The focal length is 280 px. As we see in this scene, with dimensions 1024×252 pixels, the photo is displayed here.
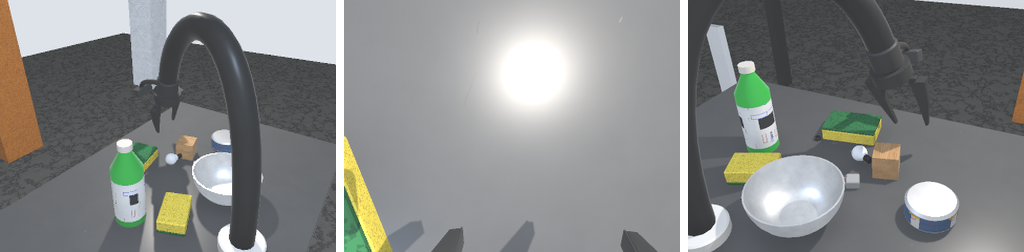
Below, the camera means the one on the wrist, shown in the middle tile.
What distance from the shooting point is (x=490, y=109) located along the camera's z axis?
161 mm

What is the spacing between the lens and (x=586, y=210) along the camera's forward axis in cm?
17.7

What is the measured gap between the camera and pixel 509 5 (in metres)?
0.162

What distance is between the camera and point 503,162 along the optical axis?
164 mm

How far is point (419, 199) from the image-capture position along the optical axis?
154mm

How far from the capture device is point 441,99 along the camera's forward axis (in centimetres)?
15.5

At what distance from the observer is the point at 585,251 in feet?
0.583

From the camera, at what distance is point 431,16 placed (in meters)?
0.153

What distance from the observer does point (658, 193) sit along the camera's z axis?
0.188 meters
